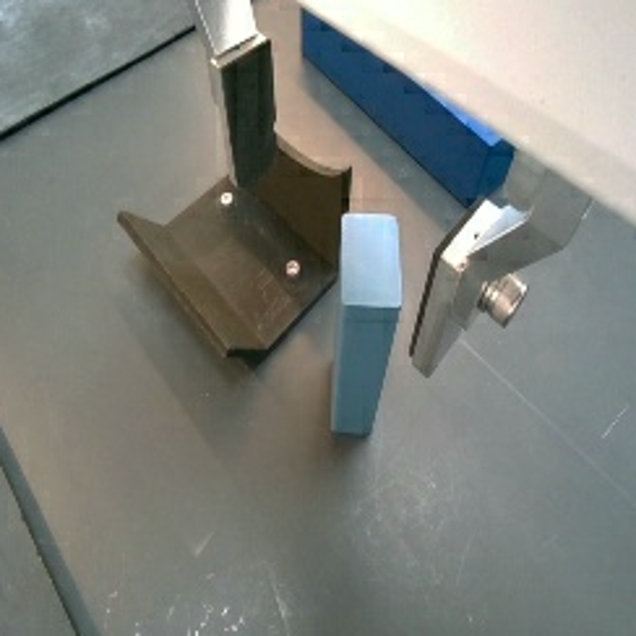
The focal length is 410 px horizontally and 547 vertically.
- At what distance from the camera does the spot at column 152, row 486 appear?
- 235 mm
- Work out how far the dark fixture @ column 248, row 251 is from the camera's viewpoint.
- 304 mm
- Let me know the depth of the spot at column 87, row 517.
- 227 mm
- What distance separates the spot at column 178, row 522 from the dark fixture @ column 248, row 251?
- 148 mm
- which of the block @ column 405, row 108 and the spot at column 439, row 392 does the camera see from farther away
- The block @ column 405, row 108
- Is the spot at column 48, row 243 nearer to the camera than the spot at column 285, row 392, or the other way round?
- The spot at column 285, row 392
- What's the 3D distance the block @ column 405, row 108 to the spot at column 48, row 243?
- 302 mm
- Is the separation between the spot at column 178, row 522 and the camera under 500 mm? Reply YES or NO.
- YES
